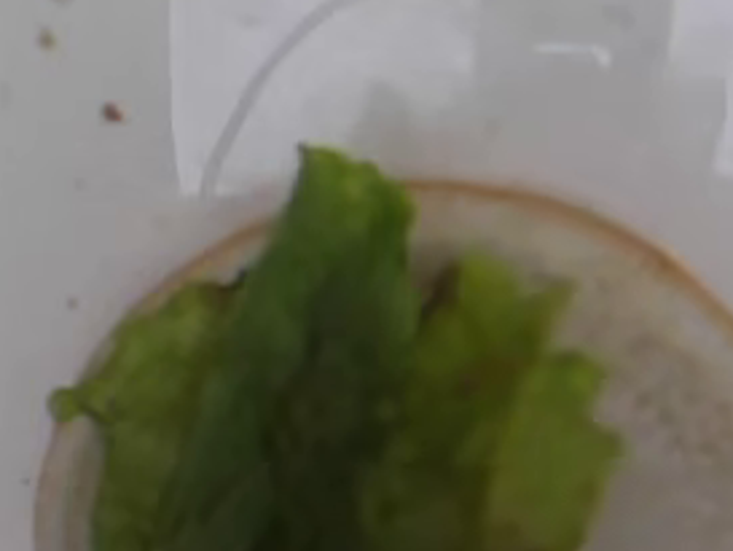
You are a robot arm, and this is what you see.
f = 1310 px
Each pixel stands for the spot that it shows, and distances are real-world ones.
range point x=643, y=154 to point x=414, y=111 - 1.0 in
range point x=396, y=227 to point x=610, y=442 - 1.3 in
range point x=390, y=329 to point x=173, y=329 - 1.0 in
